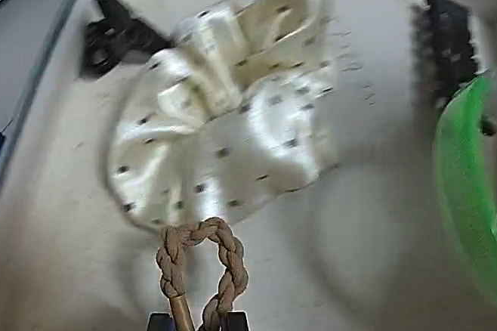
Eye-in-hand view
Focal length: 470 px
Numbering them 1 and 2 from the left in this photo, which gets number 1, the cream dotted scrunchie or the black scalloped hair clip? Answer: the cream dotted scrunchie
Suppose the cream dotted scrunchie stays put and the black scalloped hair clip gets nudged toward it. Seen from the camera, does the black scalloped hair clip slide left or right? Answer: left
Suppose a toy car drives from the white tray at (74,9) straight to the photo's right side. Does it have to cross the middle of the photo? Answer: yes
Viewed upside down, would the cream dotted scrunchie look lower in the photo than the black scalloped hair clip? Answer: no
